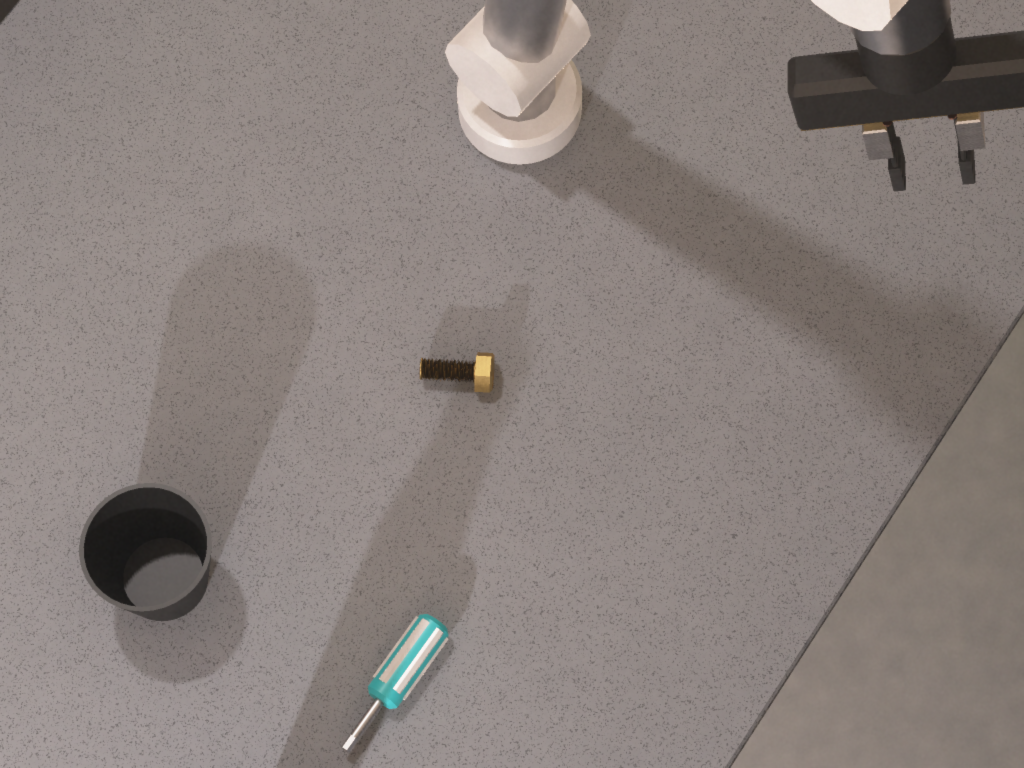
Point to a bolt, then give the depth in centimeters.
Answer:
(462, 371), 162.2 centimeters

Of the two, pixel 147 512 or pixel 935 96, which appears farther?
pixel 147 512

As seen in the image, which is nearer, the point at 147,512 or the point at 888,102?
the point at 888,102

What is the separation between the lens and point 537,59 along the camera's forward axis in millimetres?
1578

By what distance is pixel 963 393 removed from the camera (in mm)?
1629

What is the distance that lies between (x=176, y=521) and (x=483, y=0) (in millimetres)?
451

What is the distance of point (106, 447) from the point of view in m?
1.627

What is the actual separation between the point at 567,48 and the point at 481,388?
23.6 centimetres

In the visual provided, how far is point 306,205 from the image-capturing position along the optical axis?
5.528 feet

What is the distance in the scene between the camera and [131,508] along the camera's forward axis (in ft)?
5.104

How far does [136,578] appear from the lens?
5.222ft

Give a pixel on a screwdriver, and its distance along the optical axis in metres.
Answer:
[402,669], 1.547 metres

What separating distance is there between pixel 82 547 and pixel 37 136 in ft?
1.123

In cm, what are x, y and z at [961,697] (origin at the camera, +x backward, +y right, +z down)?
(-244.2, 46.0, 32.1)

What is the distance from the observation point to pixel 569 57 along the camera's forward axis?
5.269 feet

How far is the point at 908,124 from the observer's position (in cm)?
169.8

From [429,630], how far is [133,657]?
19.9 cm

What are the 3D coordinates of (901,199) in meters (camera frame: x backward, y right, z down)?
(-1.679, 0.274, -0.130)

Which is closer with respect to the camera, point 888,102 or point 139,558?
point 888,102
